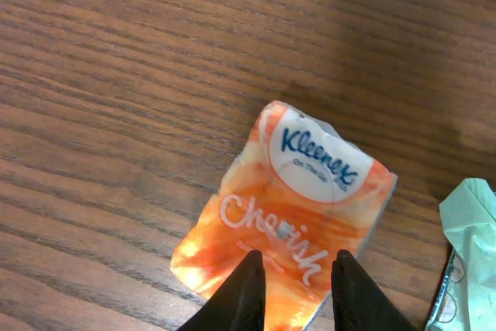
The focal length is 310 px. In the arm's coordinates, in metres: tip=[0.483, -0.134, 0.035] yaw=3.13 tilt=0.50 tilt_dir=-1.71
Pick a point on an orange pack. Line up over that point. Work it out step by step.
Orange pack: pixel (294, 208)
Spot straight below the gripper: (289, 254)
Offset right in the image: about 0.001 m
Offset up in the image: about 0.016 m
Image right, in the arm's axes = (cos(yaw), sin(yaw)) = (cos(3.13), sin(3.13)) = (-1.000, 0.012)
Image up, in the arm's axes = (-sin(yaw), cos(yaw)) = (-0.012, -1.000)
Move = offset right * image right + offset up * image up = 0.001 * (-1.000, 0.012) + 0.016 * (-0.012, -1.000) = (-0.001, -0.016) m
New position = tip + move = (0.483, -0.134) + (-0.001, -0.016) = (0.482, -0.150) m
Distance to move = sqrt((-0.001)^2 + (-0.016)^2) = 0.016 m
Lined up to begin with (within 0.02 m)? 0.016 < 0.02, so yes
